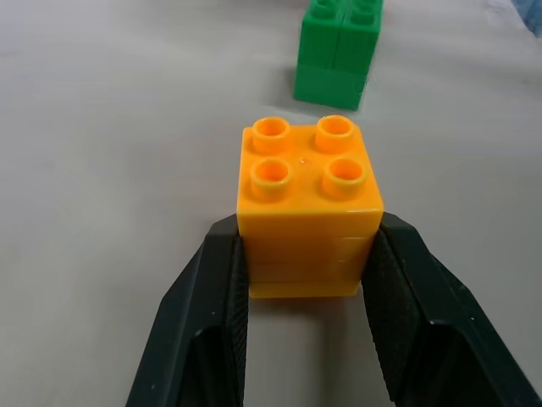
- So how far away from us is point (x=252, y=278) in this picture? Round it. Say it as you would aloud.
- Nine centimetres
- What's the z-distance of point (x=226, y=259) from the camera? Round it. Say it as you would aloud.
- Seven centimetres
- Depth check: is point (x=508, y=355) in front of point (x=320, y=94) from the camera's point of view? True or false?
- True
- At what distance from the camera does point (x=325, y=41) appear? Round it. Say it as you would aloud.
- Thirteen centimetres
